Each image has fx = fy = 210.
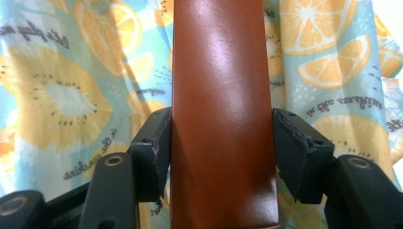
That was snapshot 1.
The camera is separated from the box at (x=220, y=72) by 96 millimetres.
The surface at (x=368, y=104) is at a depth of 91 millimetres.
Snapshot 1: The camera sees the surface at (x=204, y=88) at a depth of 94 millimetres.
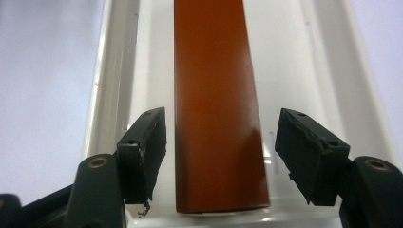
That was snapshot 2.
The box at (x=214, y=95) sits 121 millimetres from the camera.
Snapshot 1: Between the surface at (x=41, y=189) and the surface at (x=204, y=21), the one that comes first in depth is the surface at (x=41, y=189).
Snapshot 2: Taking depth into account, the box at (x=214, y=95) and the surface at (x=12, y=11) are 204 millimetres apart.
